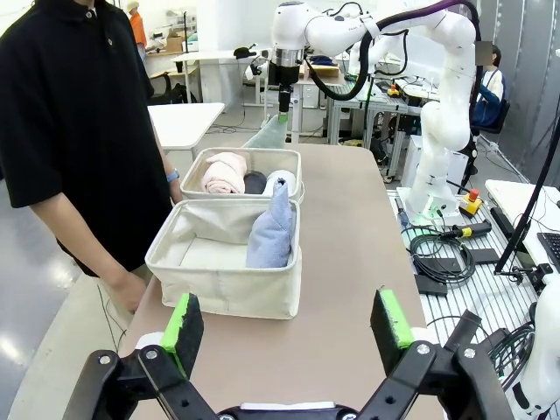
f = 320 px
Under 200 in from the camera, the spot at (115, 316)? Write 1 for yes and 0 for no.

1

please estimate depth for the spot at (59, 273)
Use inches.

approx. 71 in

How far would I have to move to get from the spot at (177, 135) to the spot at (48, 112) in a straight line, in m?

approx. 0.88 m

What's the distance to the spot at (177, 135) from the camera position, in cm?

approx. 132 cm

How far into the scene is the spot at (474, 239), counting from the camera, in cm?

approx. 98 cm

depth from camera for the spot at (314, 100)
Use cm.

approx. 350 cm

